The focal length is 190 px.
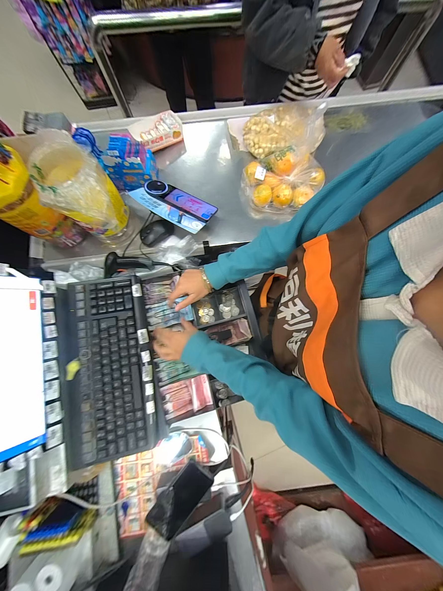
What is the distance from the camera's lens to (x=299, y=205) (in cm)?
61.4

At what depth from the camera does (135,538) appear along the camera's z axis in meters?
0.485

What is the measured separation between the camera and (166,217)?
561mm

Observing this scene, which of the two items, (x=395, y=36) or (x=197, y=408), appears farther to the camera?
(x=395, y=36)

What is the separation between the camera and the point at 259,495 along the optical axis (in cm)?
116.4

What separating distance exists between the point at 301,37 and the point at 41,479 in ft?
3.864

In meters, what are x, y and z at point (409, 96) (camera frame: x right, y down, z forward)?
(0.693, -0.734, 0.712)

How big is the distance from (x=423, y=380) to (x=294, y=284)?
197 millimetres

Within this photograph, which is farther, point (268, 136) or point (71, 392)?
point (268, 136)

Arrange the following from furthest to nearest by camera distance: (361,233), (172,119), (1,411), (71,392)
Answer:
(172,119) → (71,392) → (1,411) → (361,233)

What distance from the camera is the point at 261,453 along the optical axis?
121.9 cm

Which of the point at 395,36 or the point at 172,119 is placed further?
the point at 395,36

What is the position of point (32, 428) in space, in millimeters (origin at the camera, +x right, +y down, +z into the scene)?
(-329, 232, 337)

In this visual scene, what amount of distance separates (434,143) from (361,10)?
31.36 inches

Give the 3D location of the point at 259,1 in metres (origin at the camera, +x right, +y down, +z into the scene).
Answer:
(0.101, -0.779, 0.513)

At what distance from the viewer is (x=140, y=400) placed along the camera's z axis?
0.423m

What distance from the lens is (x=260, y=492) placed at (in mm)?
1183

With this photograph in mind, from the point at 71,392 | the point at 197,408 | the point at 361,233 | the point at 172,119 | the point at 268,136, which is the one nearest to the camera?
the point at 361,233

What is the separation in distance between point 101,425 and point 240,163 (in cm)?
86.5

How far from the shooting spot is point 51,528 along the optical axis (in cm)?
40.8

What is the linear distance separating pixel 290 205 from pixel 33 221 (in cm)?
72.0

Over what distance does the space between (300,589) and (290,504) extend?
0.342 meters

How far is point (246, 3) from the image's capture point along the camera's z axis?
0.516 meters
